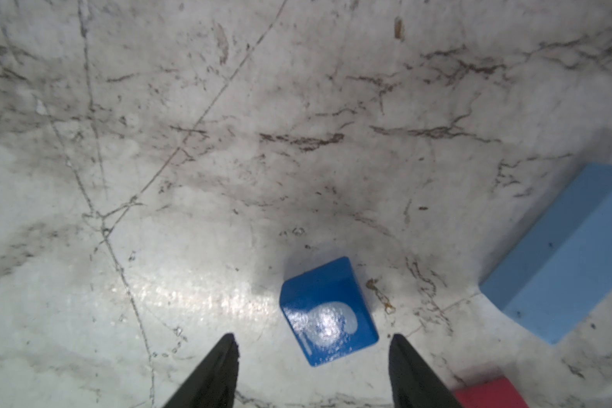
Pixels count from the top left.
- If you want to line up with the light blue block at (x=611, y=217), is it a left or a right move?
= right
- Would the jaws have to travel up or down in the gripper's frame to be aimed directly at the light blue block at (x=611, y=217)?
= up
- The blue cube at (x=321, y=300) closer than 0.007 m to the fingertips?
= no
